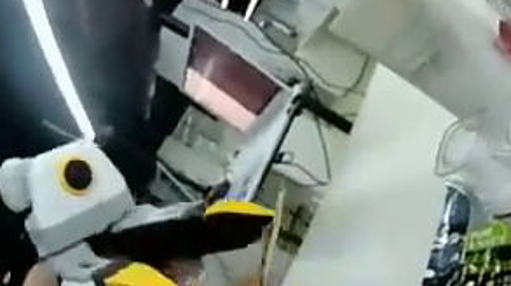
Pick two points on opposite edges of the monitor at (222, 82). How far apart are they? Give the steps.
True size ≈ 21.1 cm
Edge pixels: (188, 58), (262, 111)
Size in pixels = √((262 - 188)² + (111 - 58)²) = 91 px
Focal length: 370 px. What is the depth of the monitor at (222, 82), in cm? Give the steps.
Depth = focal length × true size / size in pixels = 370 × 21.1 / 91 = 85.8 cm
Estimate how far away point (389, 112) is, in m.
0.570
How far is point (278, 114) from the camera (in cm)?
76.0
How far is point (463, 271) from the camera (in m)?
0.225
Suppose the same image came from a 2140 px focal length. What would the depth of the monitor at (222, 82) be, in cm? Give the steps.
Depth = focal length × true size / size in pixels = 2140 × 21.1 / 91 = 496.2 cm
